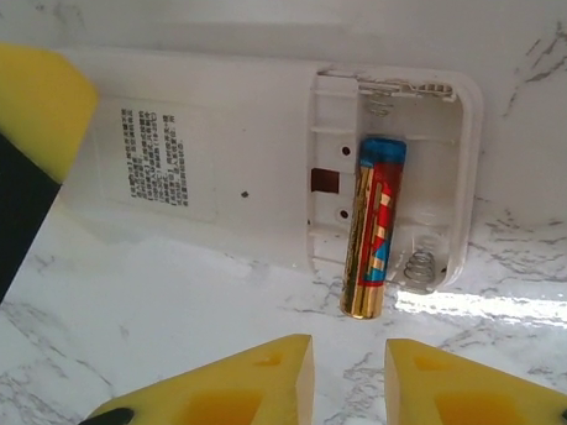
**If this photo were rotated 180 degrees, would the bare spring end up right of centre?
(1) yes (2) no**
2

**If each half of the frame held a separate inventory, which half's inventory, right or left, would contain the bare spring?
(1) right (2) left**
1

